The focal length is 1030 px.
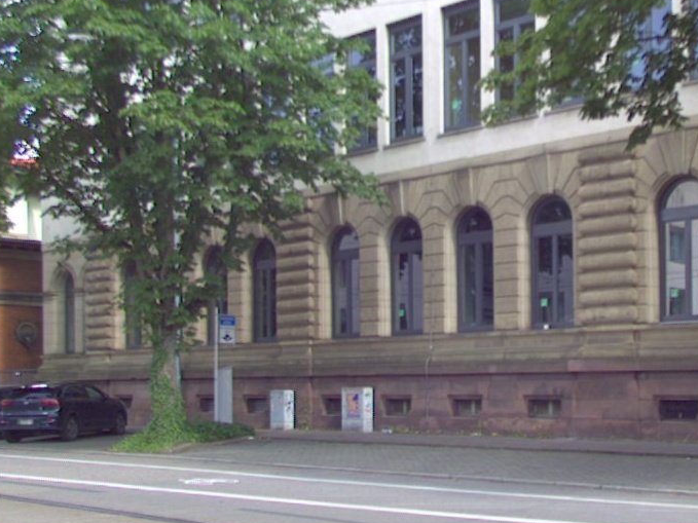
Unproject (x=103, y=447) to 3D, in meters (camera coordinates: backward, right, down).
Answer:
(-25.09, -5.85, 4.39)

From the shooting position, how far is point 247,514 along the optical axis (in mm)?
11375

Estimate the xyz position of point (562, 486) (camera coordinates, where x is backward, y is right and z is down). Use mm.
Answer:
(-14108, 3042, 3088)

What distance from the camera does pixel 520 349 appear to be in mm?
22946

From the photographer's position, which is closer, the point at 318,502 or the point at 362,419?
the point at 318,502

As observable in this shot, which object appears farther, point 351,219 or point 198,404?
point 198,404

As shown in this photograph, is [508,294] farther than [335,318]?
No

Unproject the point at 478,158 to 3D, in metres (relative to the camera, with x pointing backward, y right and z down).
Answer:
(-24.38, 3.10, -2.34)

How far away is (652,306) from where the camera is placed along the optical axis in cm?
2087

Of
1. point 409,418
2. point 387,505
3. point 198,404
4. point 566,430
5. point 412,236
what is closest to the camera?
point 387,505

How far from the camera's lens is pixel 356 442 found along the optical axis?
23.4 metres

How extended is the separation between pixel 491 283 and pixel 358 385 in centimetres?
434

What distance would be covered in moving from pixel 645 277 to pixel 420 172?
689 centimetres

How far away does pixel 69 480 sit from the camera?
1616cm

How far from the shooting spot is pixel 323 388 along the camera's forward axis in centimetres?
2738

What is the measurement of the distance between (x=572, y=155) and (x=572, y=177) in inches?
18.2

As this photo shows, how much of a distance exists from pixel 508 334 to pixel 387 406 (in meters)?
4.19

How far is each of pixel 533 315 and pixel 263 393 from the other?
9.12 meters

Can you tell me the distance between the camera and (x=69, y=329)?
39.8 metres

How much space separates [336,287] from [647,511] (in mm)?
17801

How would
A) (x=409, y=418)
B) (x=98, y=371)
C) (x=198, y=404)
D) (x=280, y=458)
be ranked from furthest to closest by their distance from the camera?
(x=98, y=371) → (x=198, y=404) → (x=409, y=418) → (x=280, y=458)

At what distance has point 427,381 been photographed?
979 inches

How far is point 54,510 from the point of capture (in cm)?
1210
